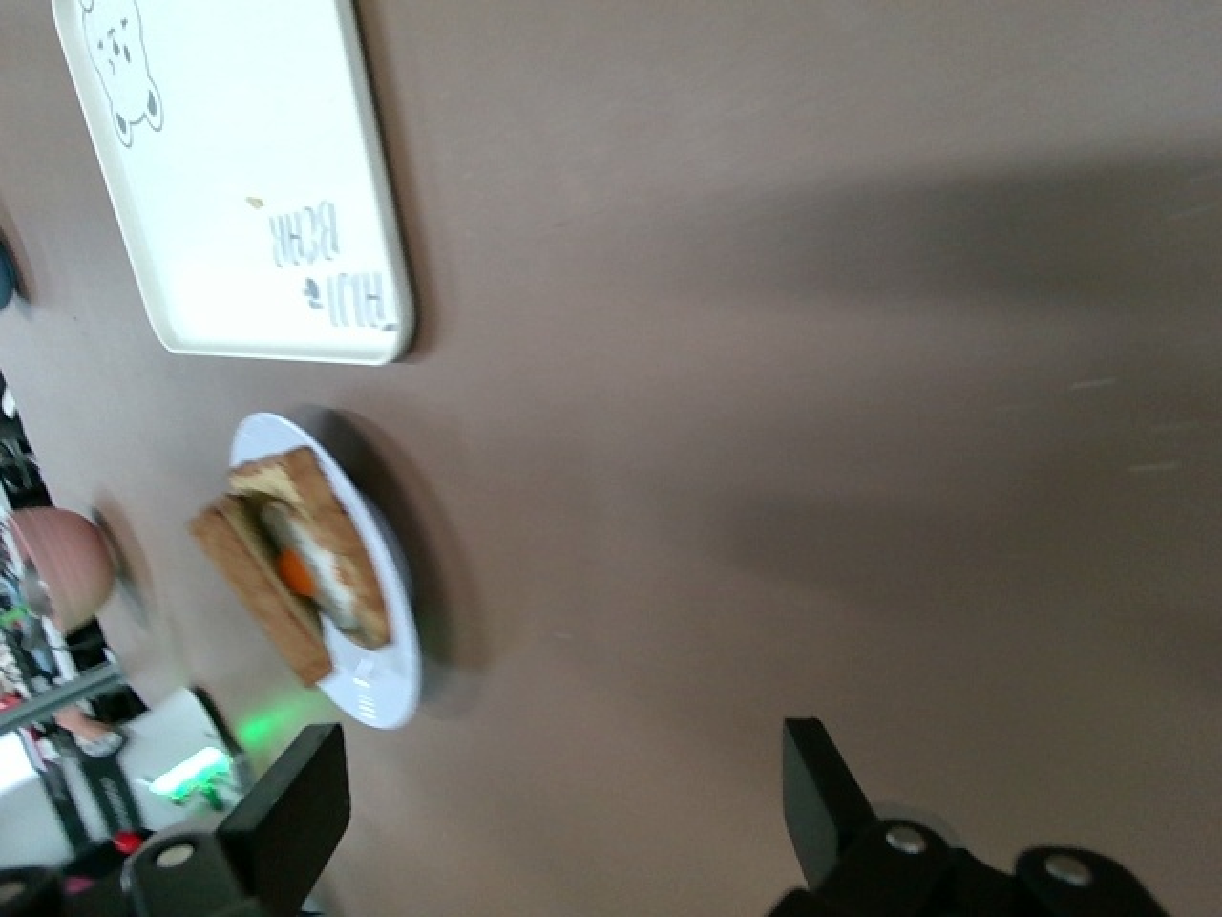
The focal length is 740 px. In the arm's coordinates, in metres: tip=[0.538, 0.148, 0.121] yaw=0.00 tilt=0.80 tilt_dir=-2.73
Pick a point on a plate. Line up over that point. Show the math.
Plate: at (377, 682)
Going straight down, the gripper lands at: (831, 532)
Gap right in the image ~ -0.283 m
Gap up in the image ~ -0.203 m
Image right, in the arm's axes = (cos(yaw), sin(yaw)) = (cos(0.00), sin(0.00)) = (1.000, 0.000)
Image up, in the arm's axes = (-sin(yaw), cos(yaw)) = (0.000, 1.000)
Move = gap right * image right + gap up * image up = -0.283 * (1.000, 0.000) + (-0.203) * (0.000, 1.000) = (-0.283, -0.203) m
New position = tip + move = (0.538, 0.148) + (-0.283, -0.203) = (0.255, -0.055) m
Distance to move = sqrt((-0.283)**2 + (-0.203)**2) = 0.348 m
Lined up to begin with (within 0.02 m)? 0.348 >= 0.02, so no
